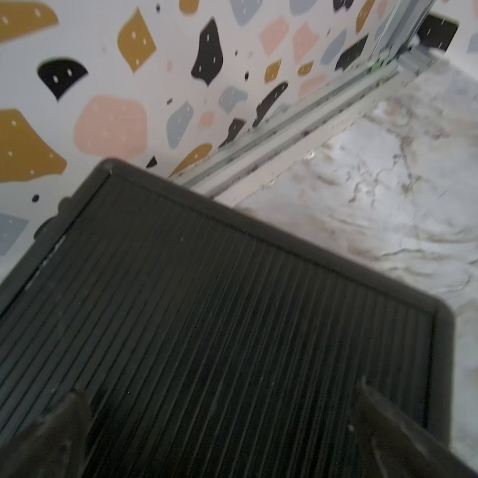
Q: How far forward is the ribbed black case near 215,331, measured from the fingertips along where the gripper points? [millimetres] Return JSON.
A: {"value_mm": 28}
